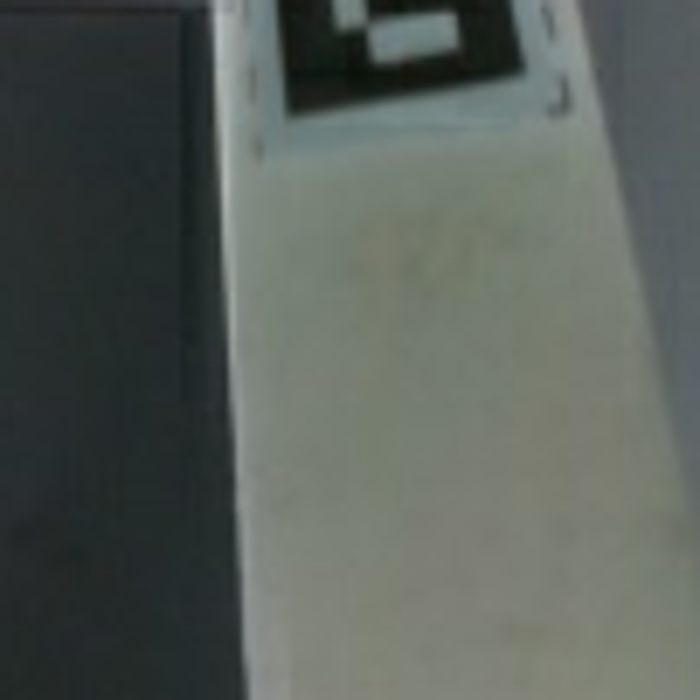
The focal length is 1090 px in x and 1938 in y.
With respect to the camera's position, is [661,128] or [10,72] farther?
[661,128]

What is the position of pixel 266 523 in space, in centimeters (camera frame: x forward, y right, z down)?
(7.5, -0.6, 0.7)

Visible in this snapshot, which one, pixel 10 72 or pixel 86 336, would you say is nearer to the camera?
pixel 10 72

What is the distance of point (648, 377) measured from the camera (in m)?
0.081

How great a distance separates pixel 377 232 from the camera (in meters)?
0.084

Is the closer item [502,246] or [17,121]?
[502,246]

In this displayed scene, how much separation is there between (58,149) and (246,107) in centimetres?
15.4

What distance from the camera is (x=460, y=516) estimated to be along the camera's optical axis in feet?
0.249

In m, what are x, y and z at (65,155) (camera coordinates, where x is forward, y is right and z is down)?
(0.232, -0.061, -0.023)

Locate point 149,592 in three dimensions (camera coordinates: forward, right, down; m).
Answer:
(0.322, -0.059, 0.040)

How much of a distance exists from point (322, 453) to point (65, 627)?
26.5 centimetres

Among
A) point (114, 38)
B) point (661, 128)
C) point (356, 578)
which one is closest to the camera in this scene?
point (356, 578)

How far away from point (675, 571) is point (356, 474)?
22mm

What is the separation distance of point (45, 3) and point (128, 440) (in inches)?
3.53

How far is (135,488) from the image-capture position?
0.969ft

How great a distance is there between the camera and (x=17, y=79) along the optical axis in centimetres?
22.0

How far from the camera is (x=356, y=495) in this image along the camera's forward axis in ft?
0.250

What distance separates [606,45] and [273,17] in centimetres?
16.0

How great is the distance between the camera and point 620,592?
0.075 meters

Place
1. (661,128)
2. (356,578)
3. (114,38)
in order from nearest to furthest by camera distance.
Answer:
(356,578), (114,38), (661,128)

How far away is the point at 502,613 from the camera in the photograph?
7.4 centimetres

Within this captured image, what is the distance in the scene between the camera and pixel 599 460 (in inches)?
3.08
